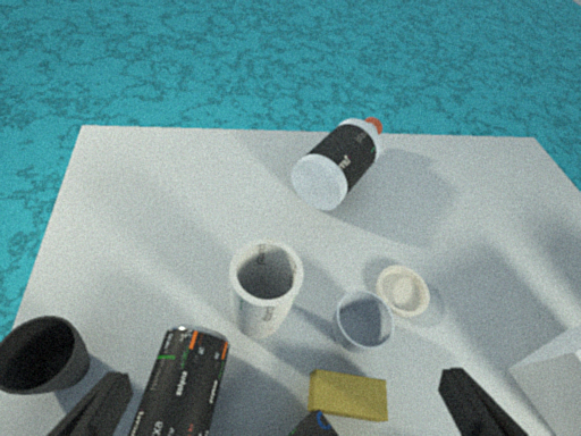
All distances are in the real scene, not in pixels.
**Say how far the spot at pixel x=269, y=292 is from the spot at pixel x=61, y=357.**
~17.9 cm.

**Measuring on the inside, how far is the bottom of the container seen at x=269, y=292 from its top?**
~9.2 cm.

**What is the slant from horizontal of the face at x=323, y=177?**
~89 degrees.

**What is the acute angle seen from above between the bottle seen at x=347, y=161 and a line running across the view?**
~54 degrees.

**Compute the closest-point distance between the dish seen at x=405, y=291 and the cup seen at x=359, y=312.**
~2.0 cm.

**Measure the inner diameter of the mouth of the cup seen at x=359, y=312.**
~4.9 cm.

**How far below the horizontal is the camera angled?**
~54 degrees.

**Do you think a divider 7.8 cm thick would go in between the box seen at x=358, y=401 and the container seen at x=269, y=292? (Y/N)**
N.

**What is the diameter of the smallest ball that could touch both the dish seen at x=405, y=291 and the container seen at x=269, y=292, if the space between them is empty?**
~10.2 cm.

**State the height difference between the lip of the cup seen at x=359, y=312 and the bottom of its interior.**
~3.5 cm.

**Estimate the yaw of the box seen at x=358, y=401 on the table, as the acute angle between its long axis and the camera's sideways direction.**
~7 degrees.

